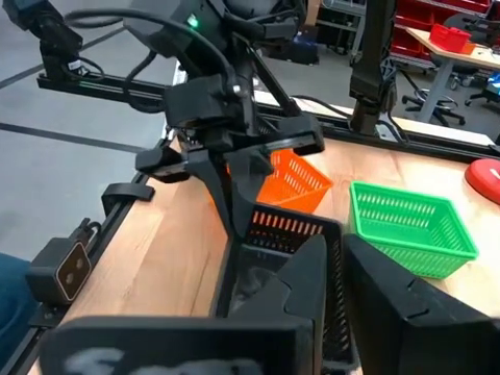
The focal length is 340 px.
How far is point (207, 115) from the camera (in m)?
0.261
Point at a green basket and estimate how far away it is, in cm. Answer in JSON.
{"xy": [407, 222], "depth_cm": 49.3}
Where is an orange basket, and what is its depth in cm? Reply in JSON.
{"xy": [296, 183], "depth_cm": 51.5}
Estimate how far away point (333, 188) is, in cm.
55.5
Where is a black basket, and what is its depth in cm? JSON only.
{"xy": [282, 228], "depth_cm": 38.3}
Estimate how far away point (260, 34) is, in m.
0.315
